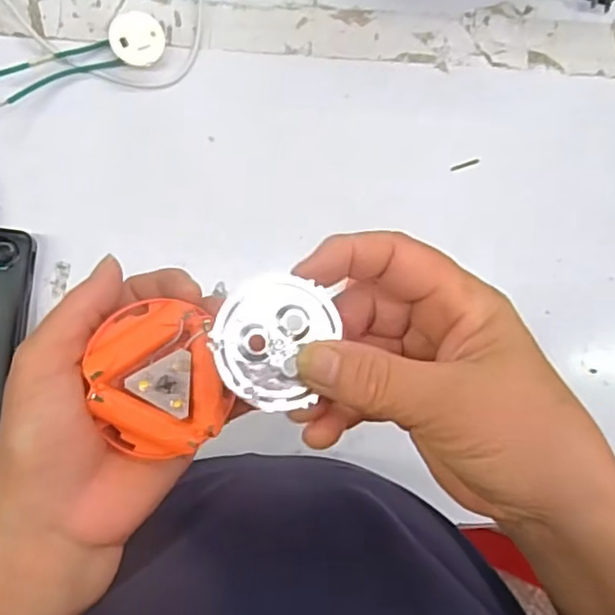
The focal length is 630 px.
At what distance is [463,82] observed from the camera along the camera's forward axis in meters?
0.528

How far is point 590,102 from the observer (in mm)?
558

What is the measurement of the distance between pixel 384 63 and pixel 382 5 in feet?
0.160

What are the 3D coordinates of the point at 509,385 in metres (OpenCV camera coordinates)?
(0.067, 0.026, 0.220)

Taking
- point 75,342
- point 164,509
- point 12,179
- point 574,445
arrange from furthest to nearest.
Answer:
point 12,179
point 164,509
point 75,342
point 574,445

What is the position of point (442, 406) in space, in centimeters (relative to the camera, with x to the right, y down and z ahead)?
(4.3, 3.2, 21.5)

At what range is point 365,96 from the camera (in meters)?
0.509

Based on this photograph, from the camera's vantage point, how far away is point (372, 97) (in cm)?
51.0

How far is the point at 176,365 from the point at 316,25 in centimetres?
35.4

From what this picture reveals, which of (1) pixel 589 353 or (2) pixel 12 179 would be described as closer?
(2) pixel 12 179

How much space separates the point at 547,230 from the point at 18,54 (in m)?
0.437

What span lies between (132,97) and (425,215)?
0.802 ft

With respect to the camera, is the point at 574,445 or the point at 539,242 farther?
the point at 539,242

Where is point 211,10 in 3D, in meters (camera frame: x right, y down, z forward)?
(-0.076, -0.231, 0.482)

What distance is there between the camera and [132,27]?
17.65 inches

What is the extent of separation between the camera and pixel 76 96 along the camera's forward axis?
45.6 cm

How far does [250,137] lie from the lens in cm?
48.5

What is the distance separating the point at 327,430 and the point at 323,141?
0.309 m

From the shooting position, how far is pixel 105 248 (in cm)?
45.9

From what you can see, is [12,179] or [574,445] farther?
[12,179]

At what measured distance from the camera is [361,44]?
0.510 meters

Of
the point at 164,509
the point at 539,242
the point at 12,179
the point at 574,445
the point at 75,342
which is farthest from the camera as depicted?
the point at 539,242

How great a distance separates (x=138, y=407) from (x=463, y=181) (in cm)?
36.1
